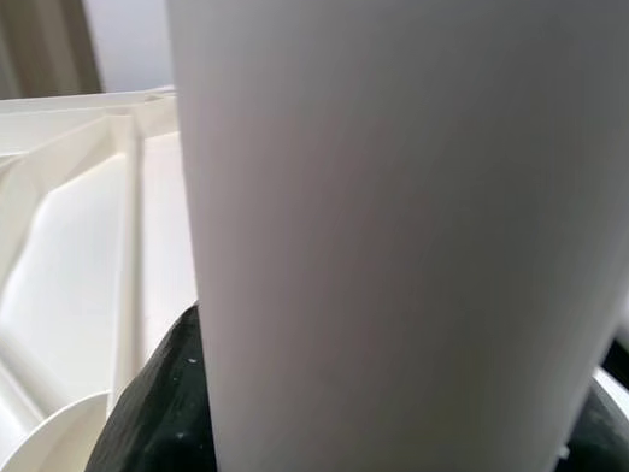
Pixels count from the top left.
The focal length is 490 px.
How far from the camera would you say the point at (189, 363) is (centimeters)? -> 6.6 cm.
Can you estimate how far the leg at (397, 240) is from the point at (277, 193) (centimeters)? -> The distance is about 1.3 cm.
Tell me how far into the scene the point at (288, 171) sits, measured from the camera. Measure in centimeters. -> Close to 4.7 cm.
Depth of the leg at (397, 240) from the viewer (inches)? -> The camera is 1.9 in from the leg at (397, 240).
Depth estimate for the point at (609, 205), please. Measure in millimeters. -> 49 mm.
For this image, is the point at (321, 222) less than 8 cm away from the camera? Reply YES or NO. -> YES
